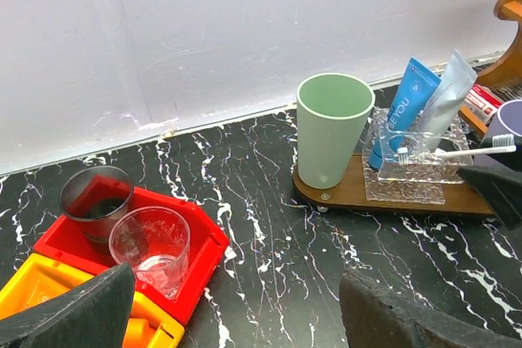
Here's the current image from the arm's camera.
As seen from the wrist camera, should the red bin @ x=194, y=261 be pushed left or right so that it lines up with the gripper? right
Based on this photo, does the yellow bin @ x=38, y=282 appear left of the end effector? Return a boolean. true
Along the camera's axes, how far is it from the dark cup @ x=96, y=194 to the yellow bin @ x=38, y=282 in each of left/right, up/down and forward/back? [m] left 0.040 m, down 0.099 m and back 0.057 m
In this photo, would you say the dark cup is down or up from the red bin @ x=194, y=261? up
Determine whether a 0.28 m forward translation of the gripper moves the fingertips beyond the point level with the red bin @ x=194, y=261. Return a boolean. true
